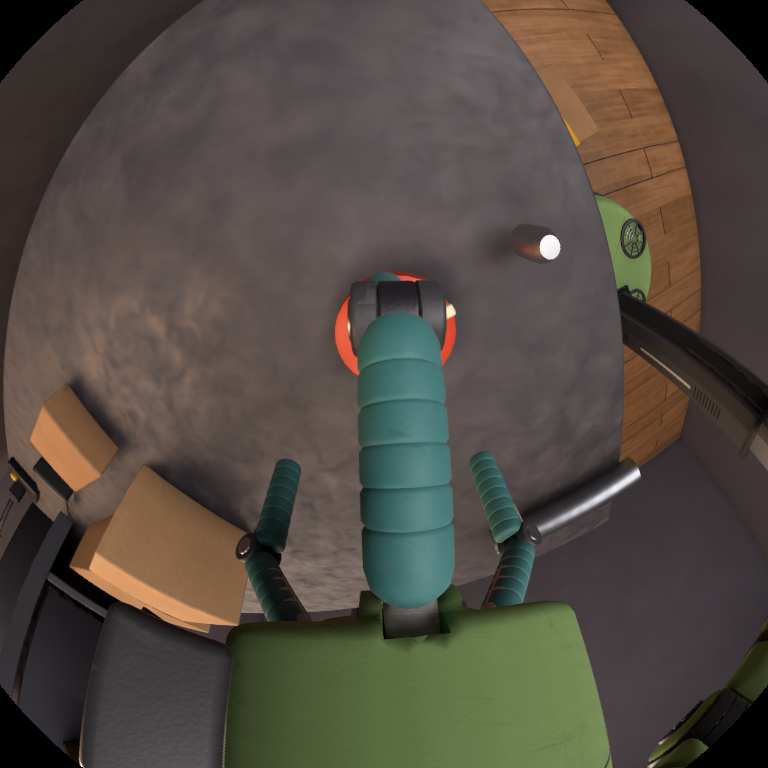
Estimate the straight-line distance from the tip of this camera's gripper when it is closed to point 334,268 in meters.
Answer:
0.13

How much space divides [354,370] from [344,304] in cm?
5.4

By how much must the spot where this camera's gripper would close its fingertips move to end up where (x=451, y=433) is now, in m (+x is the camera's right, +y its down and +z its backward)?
(0.070, 0.035, -0.168)

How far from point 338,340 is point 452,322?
0.284 feet

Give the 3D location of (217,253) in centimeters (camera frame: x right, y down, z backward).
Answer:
(-13.1, -10.3, -19.1)

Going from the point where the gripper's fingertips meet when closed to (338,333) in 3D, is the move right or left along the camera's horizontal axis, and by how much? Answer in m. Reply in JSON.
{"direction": "left", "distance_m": 0.034}

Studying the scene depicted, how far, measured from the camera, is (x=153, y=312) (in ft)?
0.69

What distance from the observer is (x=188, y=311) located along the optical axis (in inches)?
8.41

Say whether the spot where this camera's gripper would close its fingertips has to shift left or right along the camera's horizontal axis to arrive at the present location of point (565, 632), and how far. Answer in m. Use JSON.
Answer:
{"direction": "right", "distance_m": 0.029}

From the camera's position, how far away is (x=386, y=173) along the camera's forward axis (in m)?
0.17

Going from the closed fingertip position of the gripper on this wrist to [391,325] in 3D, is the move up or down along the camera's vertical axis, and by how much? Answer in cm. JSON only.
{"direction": "up", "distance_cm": 2.5}

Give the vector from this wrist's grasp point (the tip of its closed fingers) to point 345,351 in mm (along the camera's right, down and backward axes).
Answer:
(-30, -41, -90)

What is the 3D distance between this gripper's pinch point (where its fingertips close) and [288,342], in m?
0.14

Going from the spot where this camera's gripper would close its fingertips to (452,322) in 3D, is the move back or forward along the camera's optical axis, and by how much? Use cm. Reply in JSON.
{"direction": "forward", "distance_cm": 8.3}

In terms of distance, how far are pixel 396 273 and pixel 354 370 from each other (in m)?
0.08

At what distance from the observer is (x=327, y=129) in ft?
0.49

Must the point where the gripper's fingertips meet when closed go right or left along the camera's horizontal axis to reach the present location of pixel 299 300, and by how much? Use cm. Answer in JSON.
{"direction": "left", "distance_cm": 6.7}

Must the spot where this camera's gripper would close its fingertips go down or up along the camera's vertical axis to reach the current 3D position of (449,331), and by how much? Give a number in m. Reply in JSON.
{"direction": "up", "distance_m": 0.056}

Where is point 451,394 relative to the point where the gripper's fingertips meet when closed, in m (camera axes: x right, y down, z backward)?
(0.063, -0.006, -0.142)

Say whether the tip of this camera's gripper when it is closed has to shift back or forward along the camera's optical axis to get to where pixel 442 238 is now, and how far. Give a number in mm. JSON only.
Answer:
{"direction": "forward", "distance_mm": 67}
